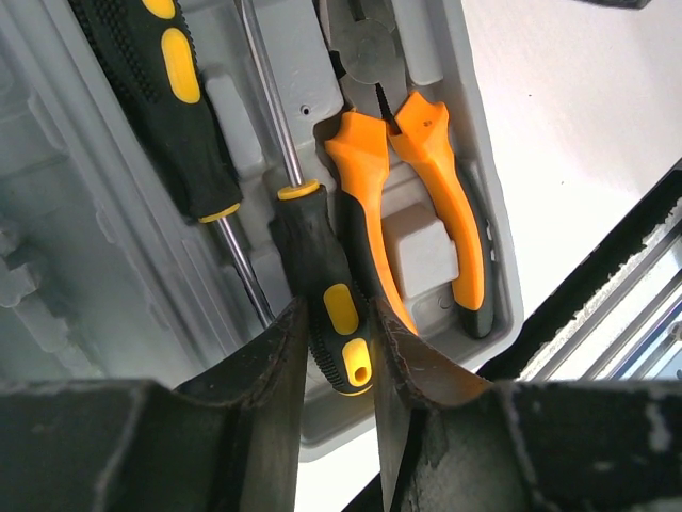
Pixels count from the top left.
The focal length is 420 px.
(1) What's the camera depth reading for the point at (x=612, y=293)? Write numbers in words.
Solution: twenty-three centimetres
(2) For this image, determine the depth of the point at (x=255, y=35). Write numbers in words.
Solution: thirteen centimetres
(3) How far is it from the point at (x=433, y=335) over to the point at (x=380, y=137)? Write numbers in words.
Solution: nine centimetres
